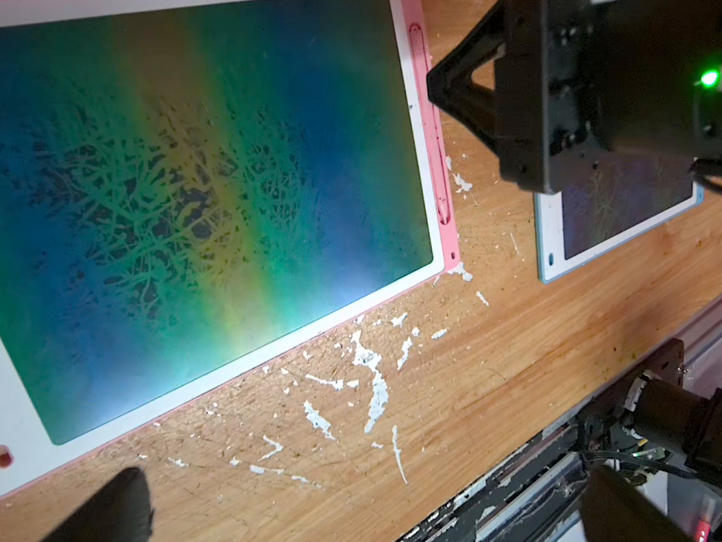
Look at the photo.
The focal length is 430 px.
Ignoring sideways offset, the pink tablet located at (129, 181) is ahead of the fingertips along the gripper's pointing direction by 13 cm.
The horizontal and vertical correction to target the pink tablet located at (129, 181) is 11 cm to the left and 2 cm up.
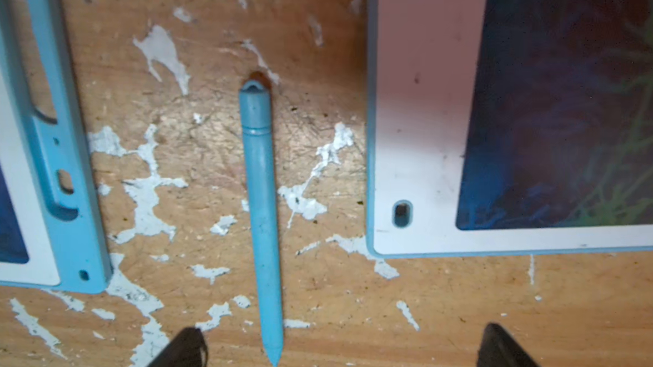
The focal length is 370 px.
Ignoring sideways offset, the blue stylus located at (256, 112) is ahead of the fingertips along the gripper's pointing direction by 4 cm.
The horizontal and vertical correction to target the blue stylus located at (256, 112) is 3 cm to the left and 5 cm up.
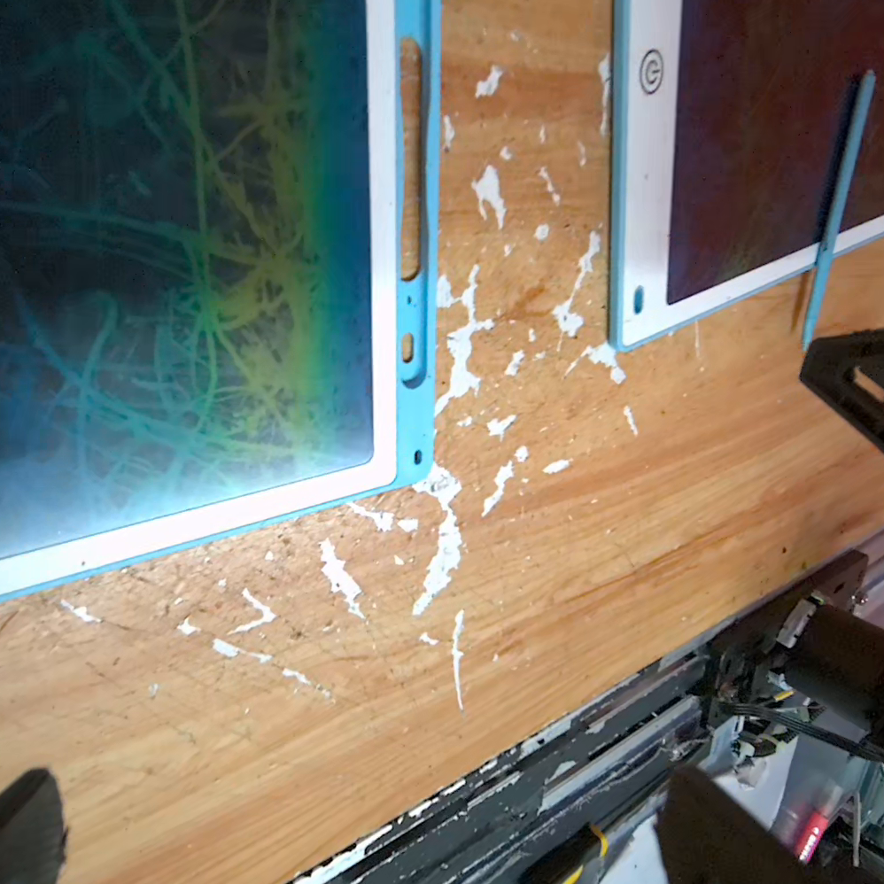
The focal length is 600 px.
Ignoring sideways offset, the blue stylus located at (868, 81) is ahead of the fingertips along the gripper's pointing direction by 26 cm.
The horizontal and vertical correction to target the tablet located at (756, 33) is 16 cm to the right and 12 cm up.
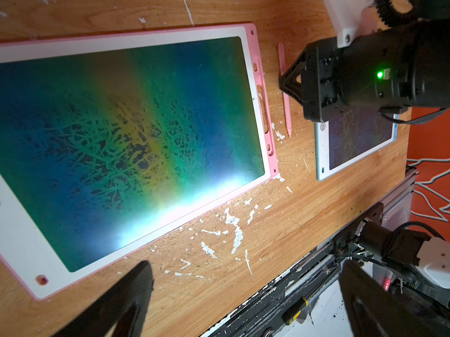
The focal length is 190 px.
Ignoring sideways offset, the pink stylus located at (279, 46) is ahead of the fingertips along the gripper's pointing direction by 23 cm.
The horizontal and vertical correction to target the pink stylus located at (279, 46) is 5 cm to the right and 11 cm up.
